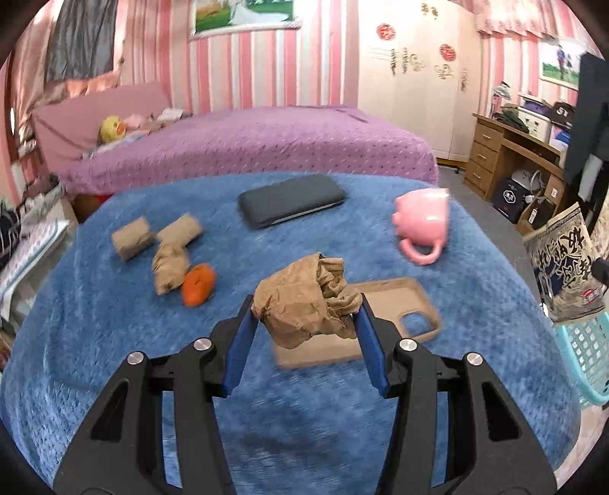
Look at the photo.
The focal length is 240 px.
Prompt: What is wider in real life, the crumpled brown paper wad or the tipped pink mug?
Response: The tipped pink mug

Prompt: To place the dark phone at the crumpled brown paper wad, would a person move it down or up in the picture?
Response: Down

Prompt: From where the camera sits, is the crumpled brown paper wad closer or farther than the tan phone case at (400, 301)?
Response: Closer

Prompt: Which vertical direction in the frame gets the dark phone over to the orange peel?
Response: Down

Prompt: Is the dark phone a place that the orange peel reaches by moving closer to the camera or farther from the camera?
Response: Farther

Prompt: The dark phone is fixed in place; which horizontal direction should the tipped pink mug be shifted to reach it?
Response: Left

